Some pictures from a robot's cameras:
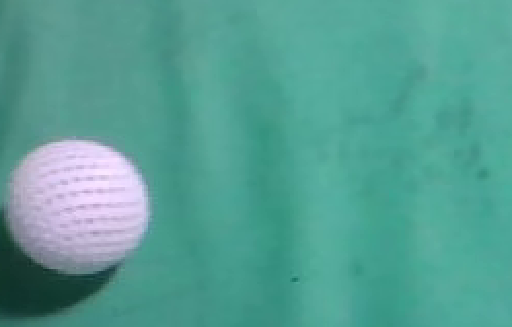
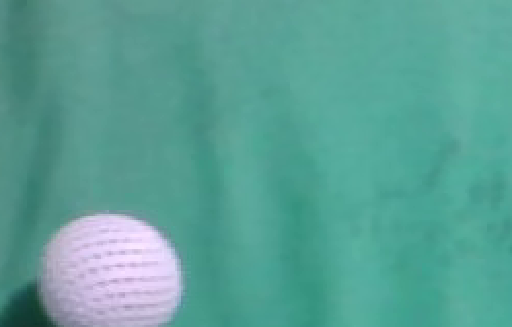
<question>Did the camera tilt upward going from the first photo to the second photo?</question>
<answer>yes</answer>
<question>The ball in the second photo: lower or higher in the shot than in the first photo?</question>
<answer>lower</answer>
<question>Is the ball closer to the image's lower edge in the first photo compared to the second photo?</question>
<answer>no</answer>
